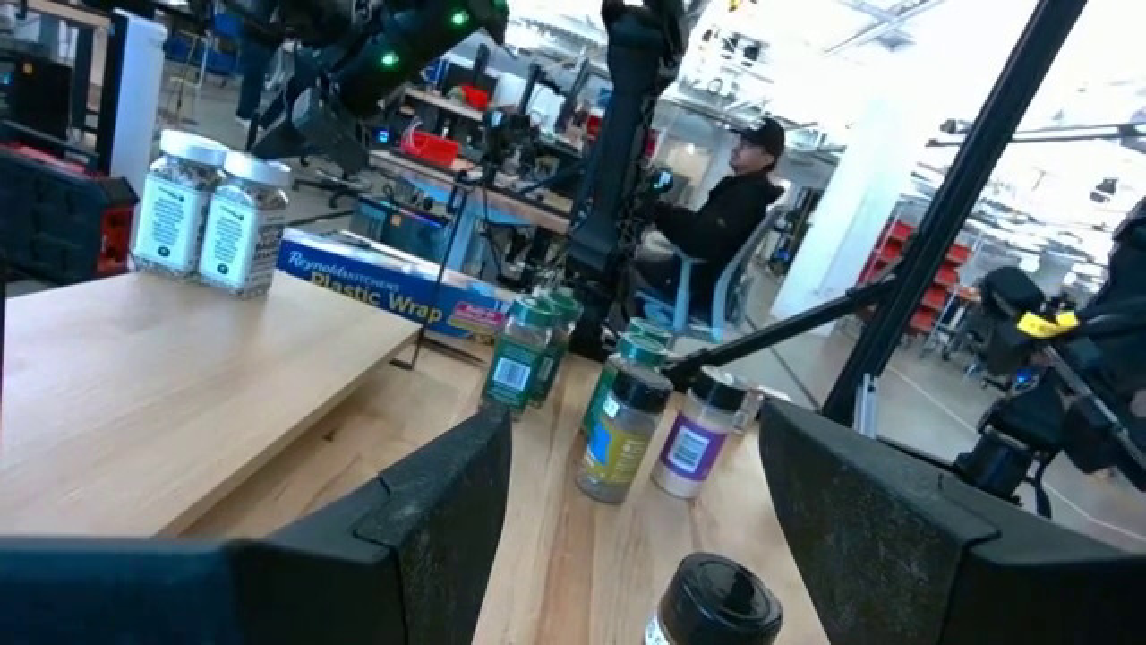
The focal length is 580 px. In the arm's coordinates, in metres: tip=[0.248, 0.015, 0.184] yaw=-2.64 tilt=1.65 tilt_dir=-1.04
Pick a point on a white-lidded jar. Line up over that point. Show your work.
White-lidded jar: at (248, 203)
Spot straight below the gripper: below the picture
Error right in the picture ~ -0.251 m
Error up in the picture ~ 0.336 m
Picture right, in the arm's axes = (cos(yaw), sin(yaw)) = (cos(-2.64), sin(-2.64)) = (-0.877, -0.481)
Picture up, in the arm's axes = (-sin(yaw), cos(yaw)) = (0.481, -0.877)
Move = error right * picture right + error up * picture up = -0.251 * (-0.877, -0.481) + 0.336 * (0.481, -0.877) = (0.382, -0.174) m
Goal = tip + move = (0.248, 0.015) + (0.382, -0.174) = (0.630, -0.159) m
Distance to move = sqrt(0.382**2 + (-0.174)**2) = 0.420 m
Lined up to begin with (within 0.02 m)? 0.420 >= 0.02, so no
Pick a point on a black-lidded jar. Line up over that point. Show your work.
Black-lidded jar: at (718, 610)
Spot straight below the gripper: below the picture
Error right in the picture ~ 0.080 m
Error up in the picture ~ 0.083 m
Picture right, in the arm's axes = (cos(yaw), sin(yaw)) = (cos(-2.64), sin(-2.64)) = (-0.877, -0.481)
Picture up, in the arm's axes = (-sin(yaw), cos(yaw)) = (0.481, -0.877)
Move = error right * picture right + error up * picture up = 0.080 * (-0.877, -0.481) + 0.083 * (0.481, -0.877) = (-0.030, -0.111) m
Goal = tip + move = (0.248, 0.015) + (-0.030, -0.111) = (0.218, -0.096) m
Distance to move = sqrt((-0.030)**2 + (-0.111)**2) = 0.115 m
Lined up to begin with (within 0.02 m)? 0.115 >= 0.02, so no
